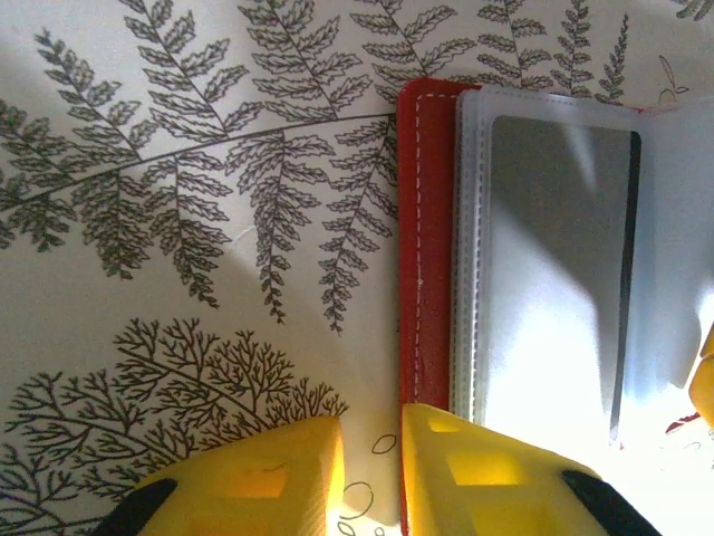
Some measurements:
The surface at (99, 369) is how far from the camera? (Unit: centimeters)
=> It's roughly 7.1 cm from the lens.
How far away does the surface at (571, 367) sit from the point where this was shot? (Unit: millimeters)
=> 108 mm.
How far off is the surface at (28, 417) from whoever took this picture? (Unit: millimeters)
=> That's 67 mm.
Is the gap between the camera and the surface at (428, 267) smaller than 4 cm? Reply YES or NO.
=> NO.
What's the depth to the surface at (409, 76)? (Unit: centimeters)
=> It's about 9.1 cm away.
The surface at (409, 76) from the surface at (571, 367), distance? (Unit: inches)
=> Approximately 3.1 in.
